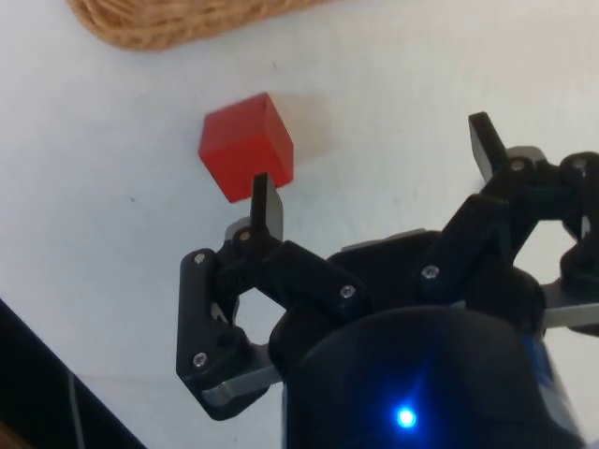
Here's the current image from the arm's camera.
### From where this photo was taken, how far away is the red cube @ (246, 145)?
Depth: 14.6 inches.

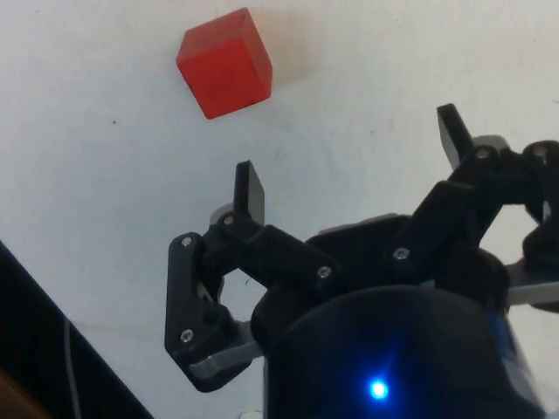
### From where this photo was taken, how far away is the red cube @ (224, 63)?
Depth: 13.9 inches.

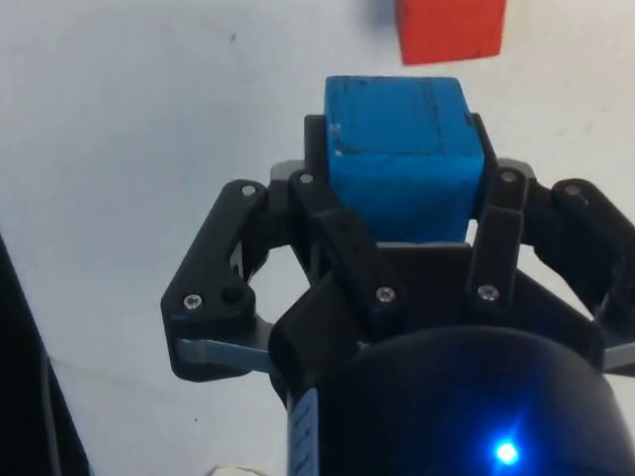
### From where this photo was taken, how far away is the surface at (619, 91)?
Depth: 16.6 inches.

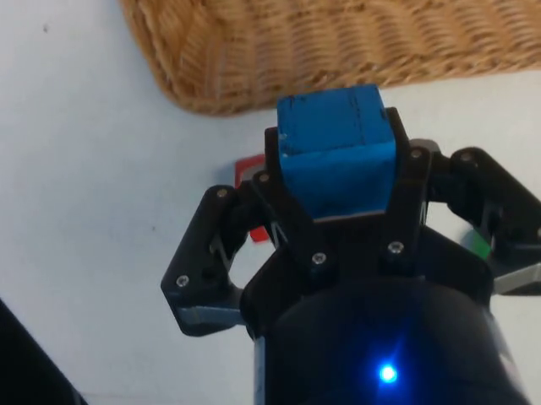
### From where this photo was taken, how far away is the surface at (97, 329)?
Depth: 22.0 inches.

